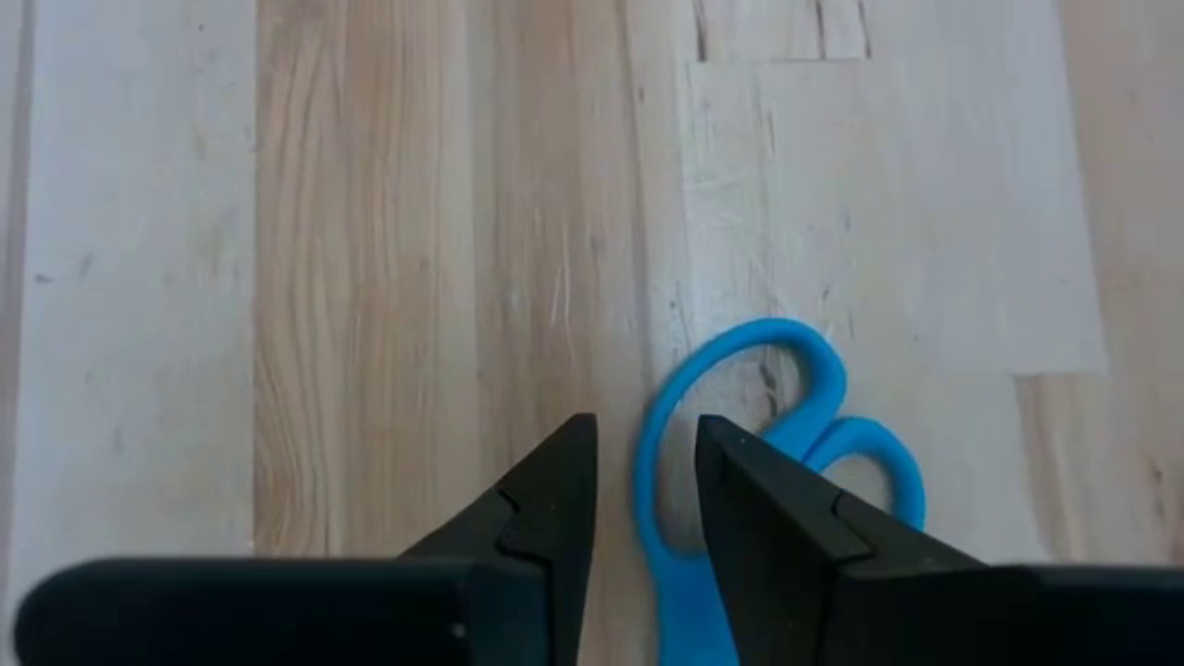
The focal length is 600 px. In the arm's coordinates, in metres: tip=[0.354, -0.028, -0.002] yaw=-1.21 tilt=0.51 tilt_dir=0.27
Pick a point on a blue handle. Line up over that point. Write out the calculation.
Blue handle: at (816, 437)
Spot straight below the gripper: (646, 436)
Offset right in the image: about 0.033 m
Offset up in the image: about 0.000 m
Image right, in the arm's axes = (cos(yaw), sin(yaw)) = (cos(-1.21), sin(-1.21)) = (0.353, -0.936)
Image up, in the arm's axes = (-sin(yaw), cos(yaw)) = (0.936, 0.353)
Move = offset right * image right + offset up * image up = 0.033 * (0.353, -0.936) + 0.000 * (0.936, 0.353) = (0.012, -0.031) m
Goal = tip + move = (0.354, -0.028) + (0.012, -0.031) = (0.366, -0.059) m
Distance to move = sqrt(0.012^2 + (-0.031)^2) = 0.033 m
Lined up already (within 0.02 m)? 0.033 >= 0.02, so no
